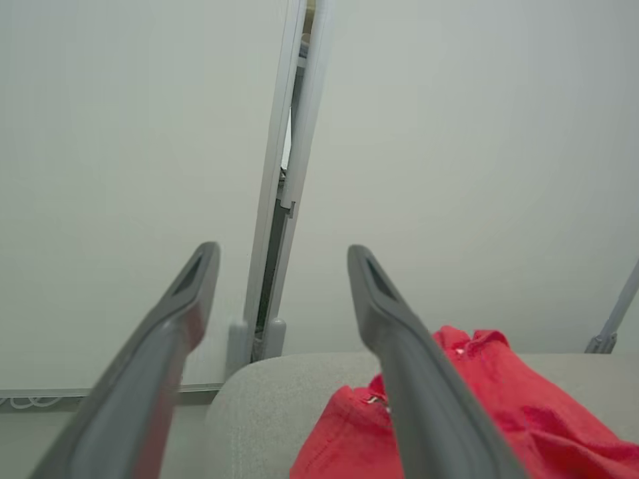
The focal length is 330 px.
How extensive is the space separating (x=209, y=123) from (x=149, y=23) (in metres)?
0.16

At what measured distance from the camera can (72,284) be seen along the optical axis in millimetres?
523

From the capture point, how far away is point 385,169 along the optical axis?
0.65 meters

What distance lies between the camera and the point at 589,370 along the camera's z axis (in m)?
0.52

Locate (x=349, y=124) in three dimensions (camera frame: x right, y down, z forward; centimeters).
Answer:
(5.2, -20.9, 59.3)

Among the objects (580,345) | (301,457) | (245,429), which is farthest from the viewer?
(580,345)

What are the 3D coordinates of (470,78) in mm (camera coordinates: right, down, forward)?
(285, -306, 635)

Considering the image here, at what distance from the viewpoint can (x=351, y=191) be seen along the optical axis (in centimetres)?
64.3

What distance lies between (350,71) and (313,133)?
0.394ft

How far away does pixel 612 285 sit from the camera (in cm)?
103.7

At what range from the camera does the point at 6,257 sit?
18.60 inches

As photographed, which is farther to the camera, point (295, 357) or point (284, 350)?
point (284, 350)

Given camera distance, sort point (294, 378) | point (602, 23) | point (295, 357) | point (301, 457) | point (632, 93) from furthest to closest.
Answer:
point (632, 93) → point (602, 23) → point (295, 357) → point (294, 378) → point (301, 457)

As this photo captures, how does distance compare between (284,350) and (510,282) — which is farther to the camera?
(510,282)

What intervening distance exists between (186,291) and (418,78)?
0.64 m

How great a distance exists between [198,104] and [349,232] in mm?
368

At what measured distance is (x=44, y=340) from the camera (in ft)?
1.77

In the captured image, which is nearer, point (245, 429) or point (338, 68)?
point (245, 429)

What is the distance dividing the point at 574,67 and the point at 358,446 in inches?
33.64

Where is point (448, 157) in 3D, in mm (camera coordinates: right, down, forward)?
(261, -167, 683)

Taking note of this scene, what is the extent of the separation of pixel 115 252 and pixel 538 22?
895mm

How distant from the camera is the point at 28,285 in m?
0.50

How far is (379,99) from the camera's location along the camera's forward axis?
1.951 ft
